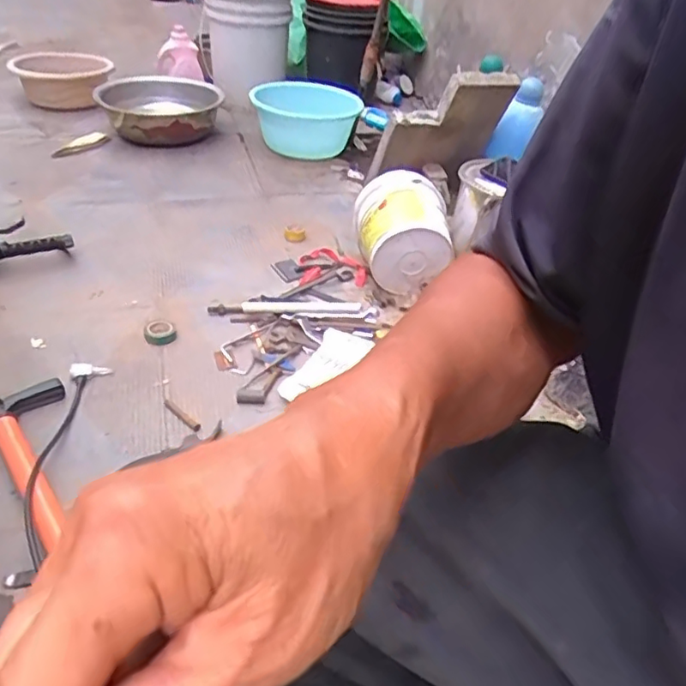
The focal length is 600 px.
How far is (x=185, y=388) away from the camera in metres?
1.002

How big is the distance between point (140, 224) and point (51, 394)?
632mm

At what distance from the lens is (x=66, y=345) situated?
1.052 metres

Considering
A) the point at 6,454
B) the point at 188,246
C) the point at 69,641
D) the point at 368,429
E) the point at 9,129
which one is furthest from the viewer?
the point at 9,129

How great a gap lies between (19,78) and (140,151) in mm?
416

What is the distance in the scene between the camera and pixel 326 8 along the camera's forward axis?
198.5cm

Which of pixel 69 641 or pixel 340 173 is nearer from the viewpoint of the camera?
pixel 69 641

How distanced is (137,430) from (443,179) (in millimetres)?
1001

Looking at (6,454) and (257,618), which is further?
(6,454)

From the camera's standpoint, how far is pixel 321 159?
1.802 m

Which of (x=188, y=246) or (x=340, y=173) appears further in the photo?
(x=340, y=173)

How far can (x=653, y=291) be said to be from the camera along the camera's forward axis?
249 millimetres

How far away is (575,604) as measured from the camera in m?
0.303

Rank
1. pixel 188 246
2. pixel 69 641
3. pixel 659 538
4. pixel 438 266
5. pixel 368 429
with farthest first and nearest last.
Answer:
pixel 188 246 → pixel 438 266 → pixel 659 538 → pixel 368 429 → pixel 69 641

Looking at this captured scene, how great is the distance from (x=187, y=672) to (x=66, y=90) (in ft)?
6.420

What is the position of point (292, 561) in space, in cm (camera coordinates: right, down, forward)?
(-1.2, 5.2, 14.1)

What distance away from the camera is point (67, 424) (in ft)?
2.906

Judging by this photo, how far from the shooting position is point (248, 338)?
113.0 cm

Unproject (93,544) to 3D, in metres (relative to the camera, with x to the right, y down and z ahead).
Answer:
(-0.054, 0.044, 0.129)

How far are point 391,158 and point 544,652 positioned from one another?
4.358 ft

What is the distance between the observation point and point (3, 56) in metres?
1.788

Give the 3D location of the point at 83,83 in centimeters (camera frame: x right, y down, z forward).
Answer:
(-74.8, -74.8, 171.8)

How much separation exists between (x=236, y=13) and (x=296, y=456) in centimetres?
198.4
